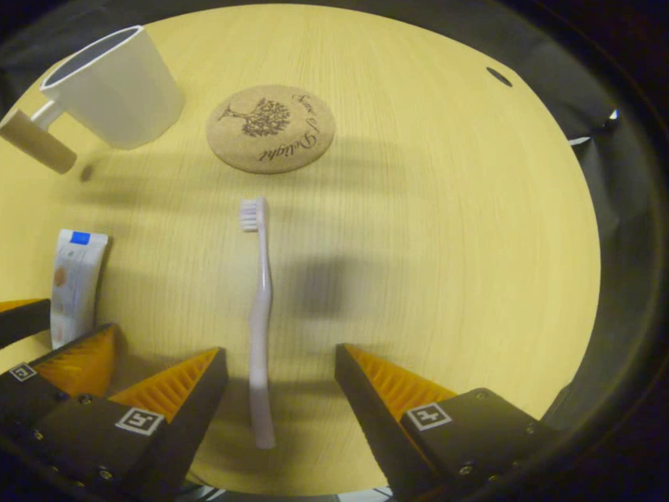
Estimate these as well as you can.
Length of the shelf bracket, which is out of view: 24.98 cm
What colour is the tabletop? The tabletop is a pale yellow wood colour.
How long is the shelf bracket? 24.98 cm
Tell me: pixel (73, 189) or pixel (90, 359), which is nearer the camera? pixel (90, 359)
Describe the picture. A gripper's black and orange fingers reach over a round table holding a toothbrush, a tube, a mug and an oval coaster with a tree design.
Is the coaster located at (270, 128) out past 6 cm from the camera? yes
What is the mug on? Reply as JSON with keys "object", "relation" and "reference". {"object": "mug", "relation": "on", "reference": "table"}
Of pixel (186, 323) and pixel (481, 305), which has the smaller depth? pixel (186, 323)
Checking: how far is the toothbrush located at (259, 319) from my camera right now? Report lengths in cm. about 13.2 cm
